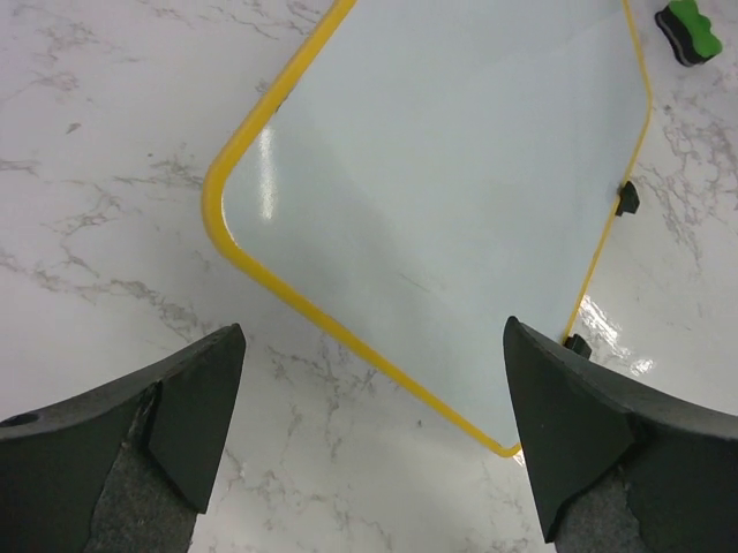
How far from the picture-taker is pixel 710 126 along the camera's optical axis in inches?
18.10

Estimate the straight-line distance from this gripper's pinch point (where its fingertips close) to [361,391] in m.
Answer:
0.193

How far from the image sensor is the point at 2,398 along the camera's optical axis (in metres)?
0.292

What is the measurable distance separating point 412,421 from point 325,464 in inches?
2.71

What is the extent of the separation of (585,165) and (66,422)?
13.85 inches

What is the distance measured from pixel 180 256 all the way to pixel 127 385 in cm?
26.1

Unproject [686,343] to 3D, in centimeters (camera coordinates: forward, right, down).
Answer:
(38.6, 26.8, 5.7)

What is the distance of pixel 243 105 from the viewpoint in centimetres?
37.9

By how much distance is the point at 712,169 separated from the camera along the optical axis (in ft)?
1.456

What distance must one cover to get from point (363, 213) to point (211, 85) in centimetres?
26.5

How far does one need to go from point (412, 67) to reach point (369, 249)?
3.46 inches

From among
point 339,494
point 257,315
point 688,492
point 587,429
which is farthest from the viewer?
point 257,315

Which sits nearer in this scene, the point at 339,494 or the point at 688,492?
the point at 688,492

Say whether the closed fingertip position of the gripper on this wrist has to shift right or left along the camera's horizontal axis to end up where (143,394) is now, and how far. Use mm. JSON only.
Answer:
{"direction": "left", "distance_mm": 44}

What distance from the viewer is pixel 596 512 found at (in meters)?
0.086

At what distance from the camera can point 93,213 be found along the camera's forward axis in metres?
0.334

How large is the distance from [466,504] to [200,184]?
1.024 feet

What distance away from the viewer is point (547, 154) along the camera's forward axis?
11.65 inches

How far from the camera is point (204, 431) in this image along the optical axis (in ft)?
0.378

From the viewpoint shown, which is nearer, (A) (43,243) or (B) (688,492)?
(B) (688,492)

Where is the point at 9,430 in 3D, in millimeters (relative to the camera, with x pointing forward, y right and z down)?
(67, -55, 23)

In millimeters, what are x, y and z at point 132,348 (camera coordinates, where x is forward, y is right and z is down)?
(313, -170, 49)

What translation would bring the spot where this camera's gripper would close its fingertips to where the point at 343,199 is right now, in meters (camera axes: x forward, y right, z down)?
(0.036, -0.012, -0.051)

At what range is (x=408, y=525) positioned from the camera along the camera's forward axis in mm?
311

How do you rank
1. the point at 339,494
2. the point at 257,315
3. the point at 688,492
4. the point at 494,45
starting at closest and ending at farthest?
the point at 688,492 < the point at 494,45 < the point at 339,494 < the point at 257,315

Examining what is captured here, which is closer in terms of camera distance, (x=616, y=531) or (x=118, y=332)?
(x=616, y=531)

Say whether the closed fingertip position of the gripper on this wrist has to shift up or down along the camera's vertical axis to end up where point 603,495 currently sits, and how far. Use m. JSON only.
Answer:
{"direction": "down", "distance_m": 0.022}
